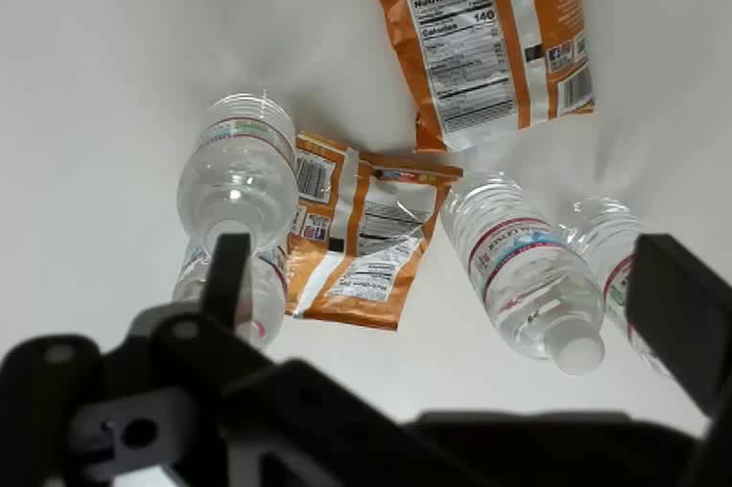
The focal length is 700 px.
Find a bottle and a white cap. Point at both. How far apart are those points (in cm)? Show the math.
Bottle: at (531, 278), depth ≈ 38.2 cm
White cap: at (573, 340), depth ≈ 35.9 cm
Difference across the image ≈ 3.2 cm
Depth difference = 38.2 − 35.9 = 2.3 cm
Straight-line distance = √(difference across the image² + depth difference²) = √(3.2² + 2.3²) = 3.9 cm
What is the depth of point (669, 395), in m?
0.614
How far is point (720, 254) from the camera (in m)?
0.564
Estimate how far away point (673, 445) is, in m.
0.091
